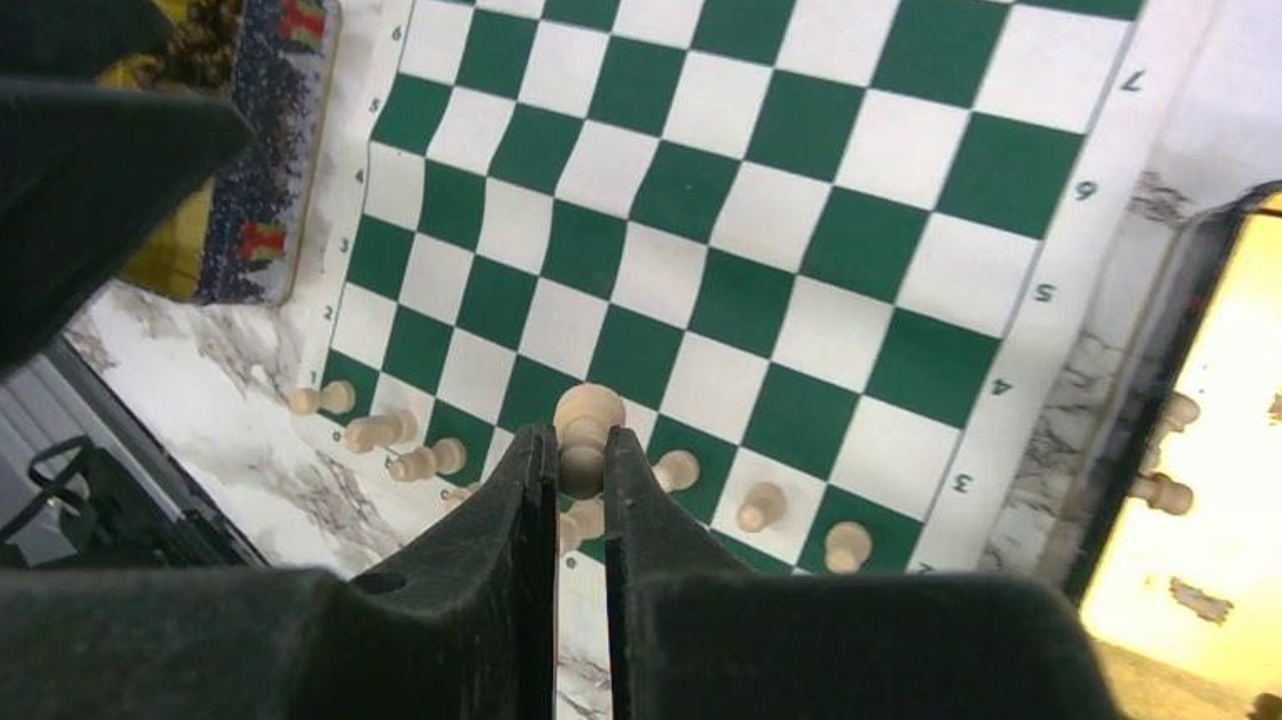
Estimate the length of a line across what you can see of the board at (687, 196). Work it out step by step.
True size ≈ 33.2 cm
Opposite edges: (349, 127), (1094, 279)
Apparent size = √((1094 − 349)² + (279 − 127)²) = 760 px
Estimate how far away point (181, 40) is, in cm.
39.4
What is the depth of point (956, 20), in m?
0.26
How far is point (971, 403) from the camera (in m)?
0.26
